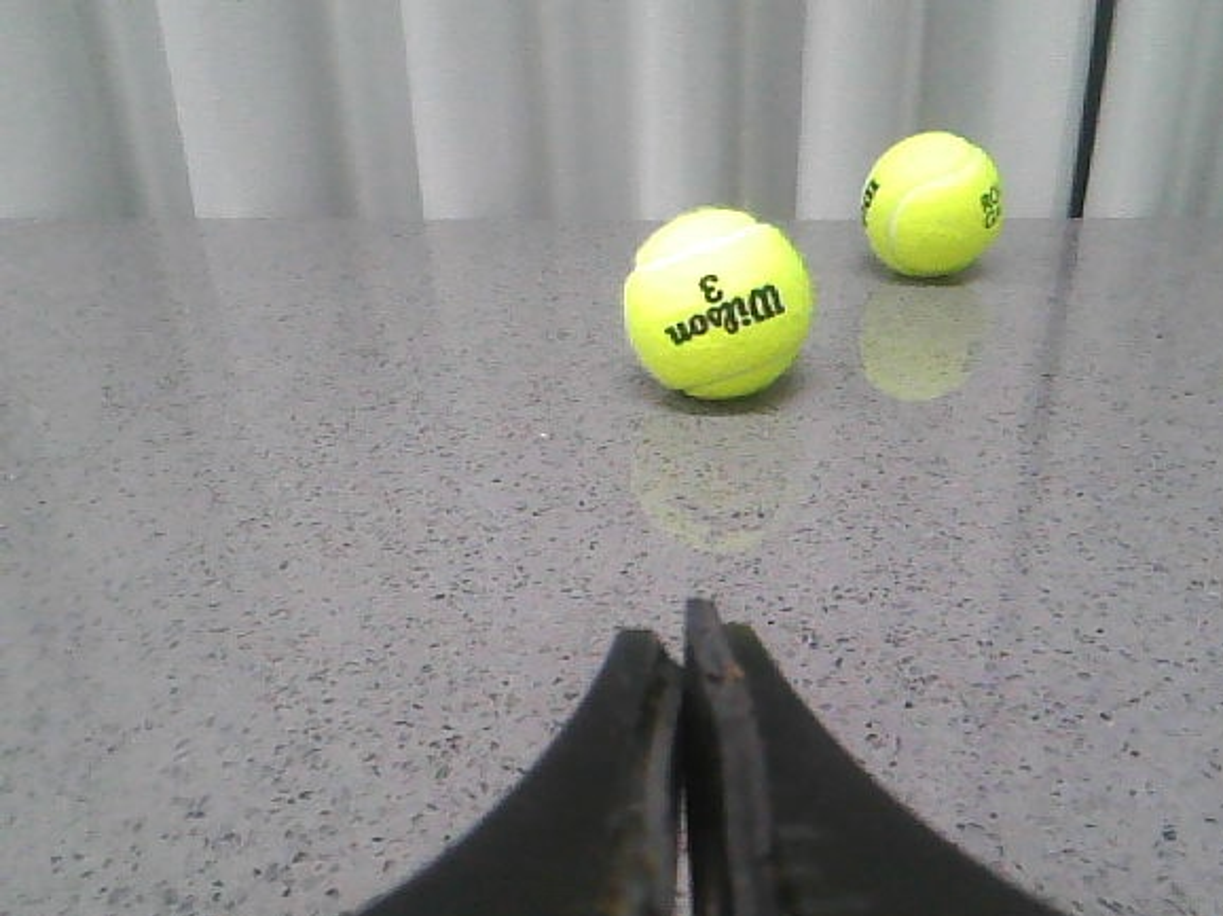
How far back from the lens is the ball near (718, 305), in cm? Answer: 36.4 cm
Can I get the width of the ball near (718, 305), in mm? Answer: 70 mm
